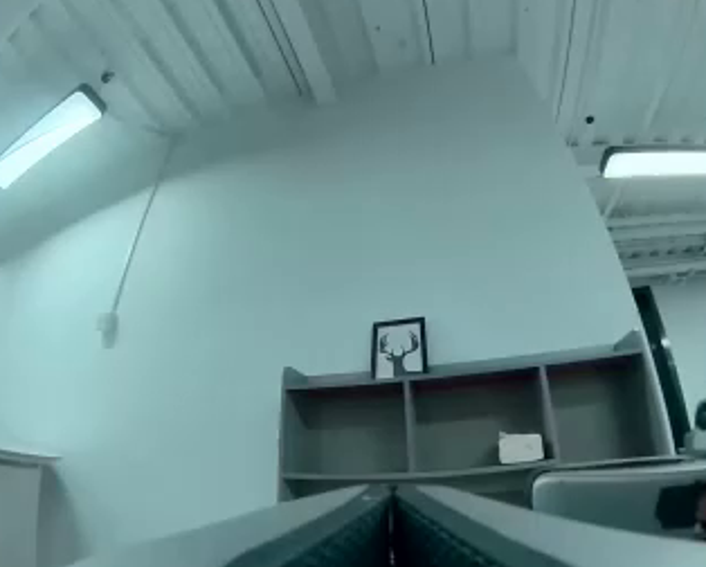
Pick the nearer of the spot at (372, 79) and the spot at (403, 262).
the spot at (403, 262)
Which of the spot at (365, 111) and the spot at (309, 343) is at the greater distance from the camera?
the spot at (365, 111)
Please tell me the depth of the spot at (165, 358) as seen from the camera.
1.19 m
